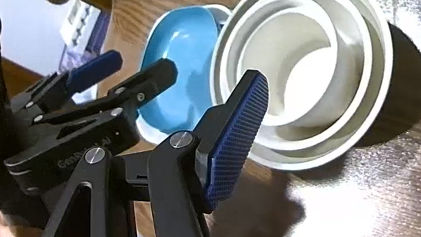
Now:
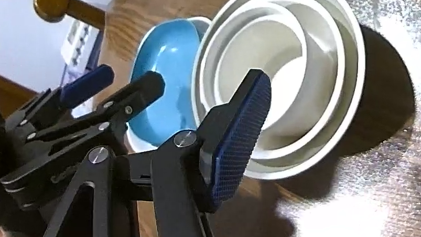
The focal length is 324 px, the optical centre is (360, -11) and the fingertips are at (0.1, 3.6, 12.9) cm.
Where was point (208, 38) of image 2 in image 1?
[229, 27]
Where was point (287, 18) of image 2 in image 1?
[314, 10]
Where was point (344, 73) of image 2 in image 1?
[371, 66]
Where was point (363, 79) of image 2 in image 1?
[390, 73]
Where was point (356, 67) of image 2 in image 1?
[383, 61]
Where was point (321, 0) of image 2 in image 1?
out of view
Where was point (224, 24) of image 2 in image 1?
[248, 14]
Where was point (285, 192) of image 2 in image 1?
[301, 182]
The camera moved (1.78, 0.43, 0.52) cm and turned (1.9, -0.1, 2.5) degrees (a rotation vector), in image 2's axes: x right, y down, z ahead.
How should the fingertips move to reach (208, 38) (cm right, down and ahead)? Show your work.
Match in image 1: (229, 27)
Lens distortion: too large to triangulate
Depth ≈ 22.8 cm
Right of the camera ≈ -11.8 cm
Down from the camera ≈ 3.8 cm
From the fingertips = (right, down, depth) − fingertips = (-11.8, 3.8, 22.8) − (0.1, 3.6, 12.9) = (-11.9, 0.2, 9.9) cm
Between the fingers? no
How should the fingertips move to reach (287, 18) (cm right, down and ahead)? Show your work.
Match in image 1: (314, 10)
Lens distortion: small
Corrected for the turn = (314, 10) rotated by (-1.9, 0.1, -2.5) degrees = (316, 23)
Shift in x = 316 − 287 = 29 px
Pixels from centre = 316 − 360 = -44 px
Depth = (focal length × move right − pixels from centre × move ahead) ÷ shift = (324 × 1.78 − (-44) × 0.52) ÷ 29 = (576.72 − (-22.88)) ÷ 29 = 599.6 ÷ 29 = 20.7 cm
Right of the camera = (x − centre x) × depth ÷ focal length = (287 − 360) × 20.7 ÷ 324 = -4.7 cm
Down from the camera = (y − centre y) × depth ÷ focal length = (18 − (-11)) × 20.7 ÷ 324 = 1.9 cm
From the fingertips = (right, down, depth) − fingertips = (-4.7, 1.9, 20.7) − (0.1, 3.6, 12.9) = (-4.8, -1.7, 7.8) cm
Between the fingers? no
